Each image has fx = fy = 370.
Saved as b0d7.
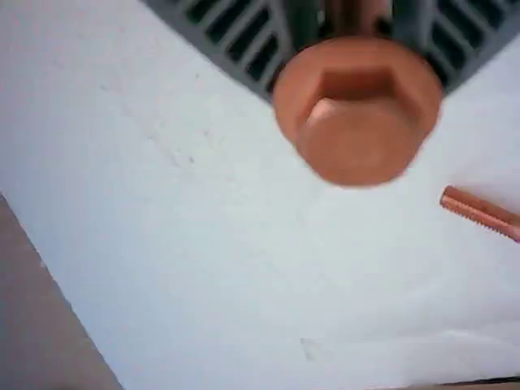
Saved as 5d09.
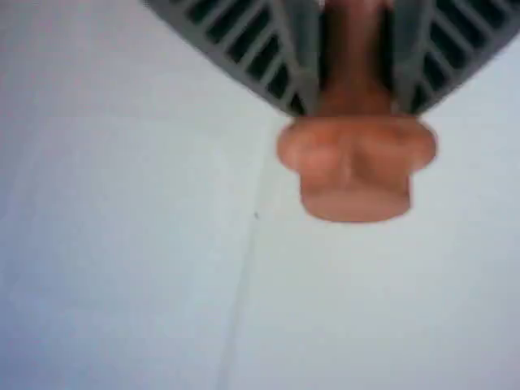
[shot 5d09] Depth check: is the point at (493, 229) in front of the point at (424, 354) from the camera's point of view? yes
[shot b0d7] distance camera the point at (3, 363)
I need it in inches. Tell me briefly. Its depth is about 7.8 inches.
